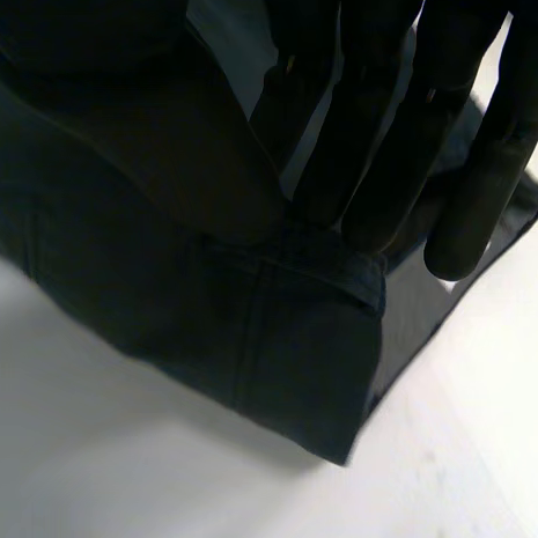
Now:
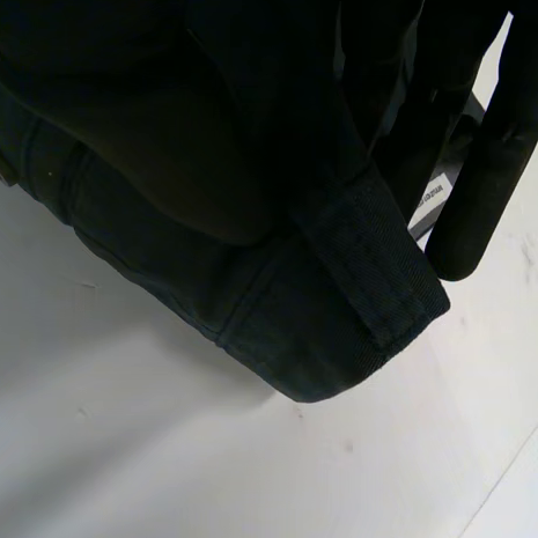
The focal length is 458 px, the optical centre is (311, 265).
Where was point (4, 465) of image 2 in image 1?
out of view
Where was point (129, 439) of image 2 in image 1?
out of view
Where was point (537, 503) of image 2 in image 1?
out of view
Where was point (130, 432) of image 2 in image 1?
out of view
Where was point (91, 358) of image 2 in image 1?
out of view
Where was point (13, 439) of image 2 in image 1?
out of view
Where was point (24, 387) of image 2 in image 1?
out of view
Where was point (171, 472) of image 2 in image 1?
out of view
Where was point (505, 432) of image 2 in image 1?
out of view
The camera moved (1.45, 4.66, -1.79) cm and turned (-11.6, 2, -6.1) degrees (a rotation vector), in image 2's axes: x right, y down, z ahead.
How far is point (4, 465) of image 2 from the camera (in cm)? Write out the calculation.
In image 1: out of view, so can't triangulate
Depth by eye: about 14.3 cm
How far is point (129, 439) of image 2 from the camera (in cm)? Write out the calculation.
In image 1: out of view, so can't triangulate
Depth by eye: about 16.6 cm
